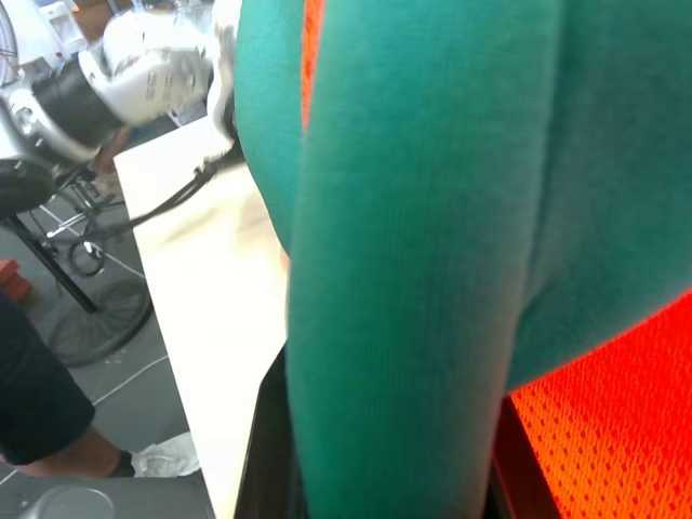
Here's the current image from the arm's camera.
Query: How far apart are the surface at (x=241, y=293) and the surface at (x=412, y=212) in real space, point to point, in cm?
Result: Straight line: 27.0 centimetres.
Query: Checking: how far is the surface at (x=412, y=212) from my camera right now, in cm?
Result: About 5.2 centimetres from the camera.
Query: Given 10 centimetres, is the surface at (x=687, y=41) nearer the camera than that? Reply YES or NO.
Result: YES
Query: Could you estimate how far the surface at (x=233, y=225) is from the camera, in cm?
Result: Its depth is about 37.2 centimetres.
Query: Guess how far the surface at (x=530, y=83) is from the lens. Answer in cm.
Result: Its depth is about 5.2 centimetres.
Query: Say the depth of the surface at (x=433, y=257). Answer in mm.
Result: The surface at (x=433, y=257) sits about 52 millimetres away.
